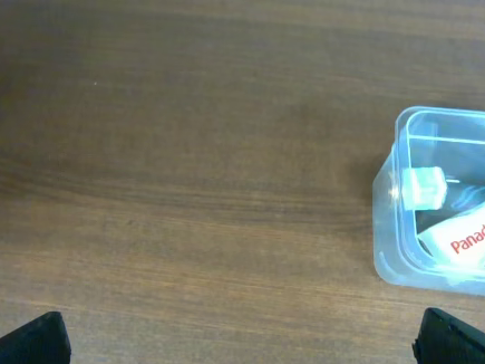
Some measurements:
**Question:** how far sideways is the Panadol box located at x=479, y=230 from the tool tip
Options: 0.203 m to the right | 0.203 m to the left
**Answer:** 0.203 m to the right

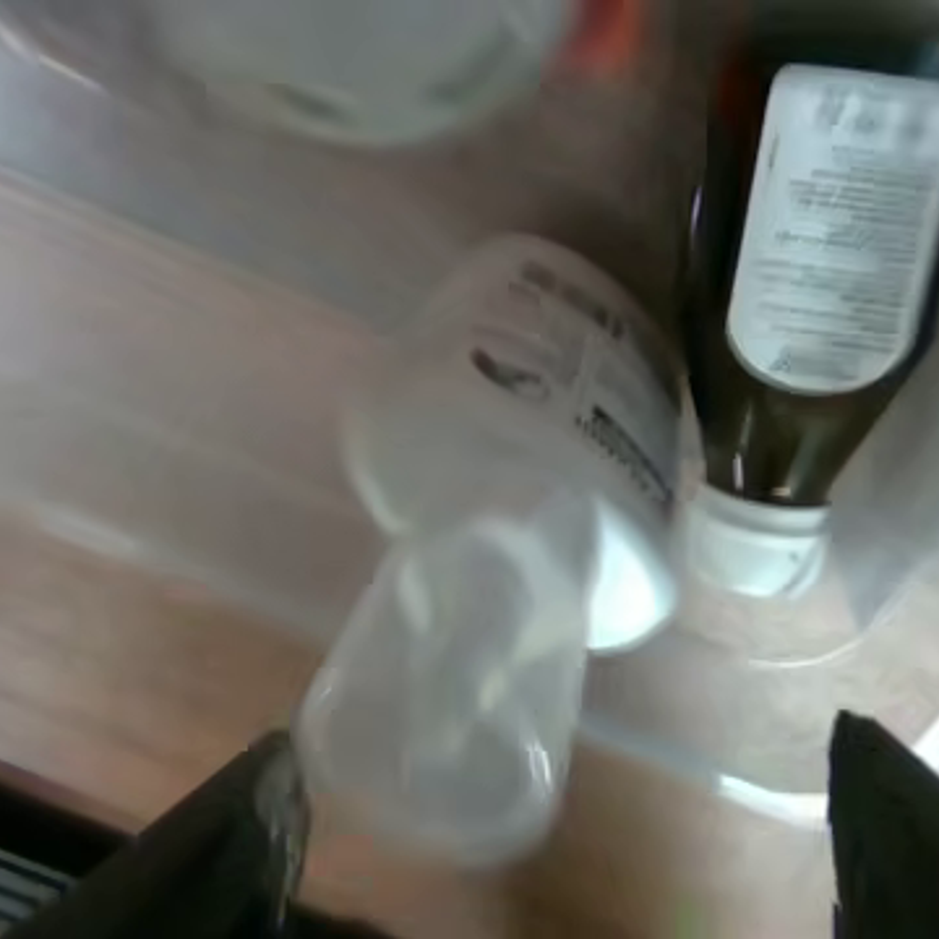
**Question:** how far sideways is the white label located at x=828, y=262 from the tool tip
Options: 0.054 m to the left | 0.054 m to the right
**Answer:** 0.054 m to the right

